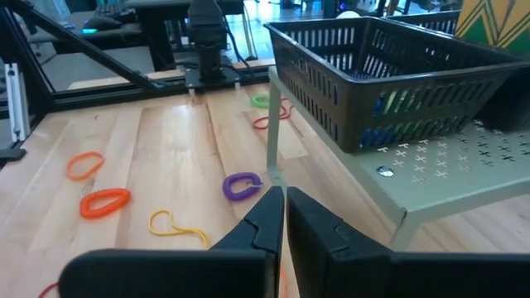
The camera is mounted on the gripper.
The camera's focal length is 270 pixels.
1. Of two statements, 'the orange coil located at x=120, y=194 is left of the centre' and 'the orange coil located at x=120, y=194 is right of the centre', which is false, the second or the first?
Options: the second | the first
the second
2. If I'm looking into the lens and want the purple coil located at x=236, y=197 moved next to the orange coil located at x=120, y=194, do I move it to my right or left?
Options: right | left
right
